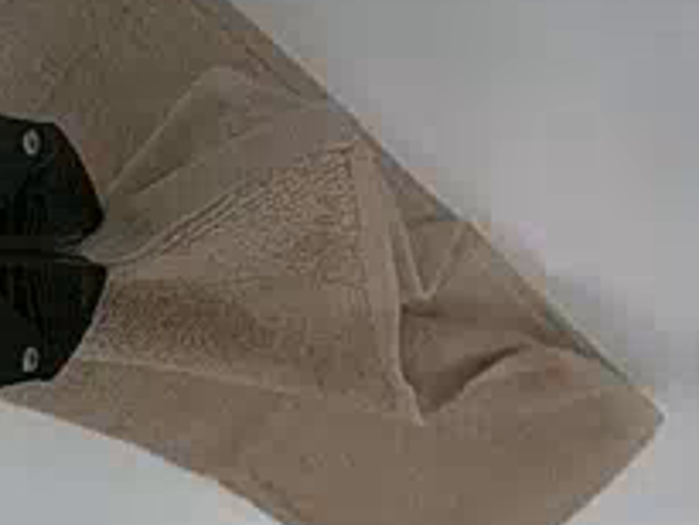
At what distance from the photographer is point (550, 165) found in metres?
0.347

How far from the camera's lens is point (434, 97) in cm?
32.0

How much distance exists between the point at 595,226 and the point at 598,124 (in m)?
0.053

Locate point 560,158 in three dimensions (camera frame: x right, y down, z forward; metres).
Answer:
(0.099, -0.049, 0.346)

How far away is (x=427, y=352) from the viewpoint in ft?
1.189

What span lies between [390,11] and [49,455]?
0.257 meters

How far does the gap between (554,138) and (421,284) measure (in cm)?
9.2

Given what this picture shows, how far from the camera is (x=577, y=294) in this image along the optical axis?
38.3cm

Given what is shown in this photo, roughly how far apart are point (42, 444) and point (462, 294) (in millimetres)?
212

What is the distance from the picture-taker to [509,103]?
1.078 ft

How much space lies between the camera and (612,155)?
1.150ft

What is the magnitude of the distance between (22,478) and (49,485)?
0.013m

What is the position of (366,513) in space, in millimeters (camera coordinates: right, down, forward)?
(9, 136, 406)

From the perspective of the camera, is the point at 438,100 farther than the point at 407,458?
No

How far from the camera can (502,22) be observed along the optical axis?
1.020 ft

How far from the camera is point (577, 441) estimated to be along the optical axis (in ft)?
1.365

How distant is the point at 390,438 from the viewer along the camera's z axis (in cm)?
38.8

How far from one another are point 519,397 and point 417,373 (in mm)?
63

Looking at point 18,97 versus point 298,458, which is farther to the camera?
point 298,458

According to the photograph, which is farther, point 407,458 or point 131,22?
point 407,458

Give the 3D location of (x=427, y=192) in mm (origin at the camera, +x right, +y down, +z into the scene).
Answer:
(36, -32, 339)
